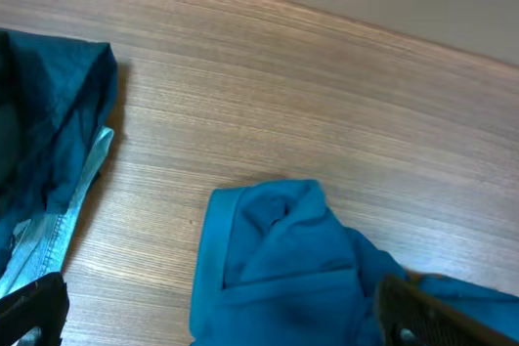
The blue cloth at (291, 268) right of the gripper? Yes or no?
yes
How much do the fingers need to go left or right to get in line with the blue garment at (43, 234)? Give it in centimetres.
Approximately 19.2 cm to the left.
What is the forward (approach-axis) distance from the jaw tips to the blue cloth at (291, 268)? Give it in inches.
Around 8.3 in forward.
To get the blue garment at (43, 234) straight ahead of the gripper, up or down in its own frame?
Move down.
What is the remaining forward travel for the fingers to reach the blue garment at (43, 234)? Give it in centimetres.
Estimated 20.4 cm.
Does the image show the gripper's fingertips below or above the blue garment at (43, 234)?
In the image, the gripper's fingertips are below the blue garment at (43, 234).
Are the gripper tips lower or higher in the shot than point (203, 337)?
In the shot, the gripper tips appear higher than point (203, 337).
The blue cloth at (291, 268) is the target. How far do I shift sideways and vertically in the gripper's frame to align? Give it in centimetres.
Shift 7.9 cm to the right and 18.2 cm down.
